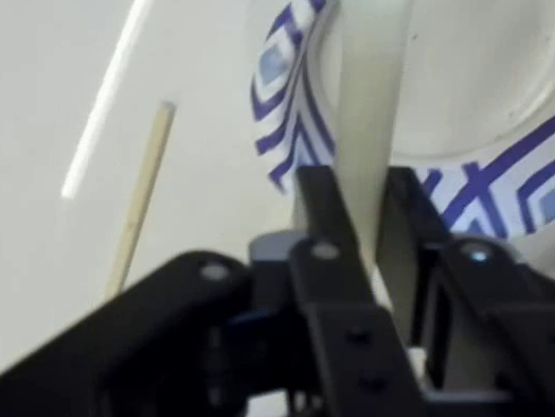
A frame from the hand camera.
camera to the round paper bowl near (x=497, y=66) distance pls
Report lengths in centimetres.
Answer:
30.6
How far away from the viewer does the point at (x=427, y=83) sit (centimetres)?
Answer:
30.7
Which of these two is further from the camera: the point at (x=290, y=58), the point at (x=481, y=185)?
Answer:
point at (x=481, y=185)
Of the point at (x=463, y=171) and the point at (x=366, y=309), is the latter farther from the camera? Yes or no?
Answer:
No.
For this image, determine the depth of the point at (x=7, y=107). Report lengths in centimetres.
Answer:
29.2
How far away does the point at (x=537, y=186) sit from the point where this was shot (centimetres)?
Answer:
31.6
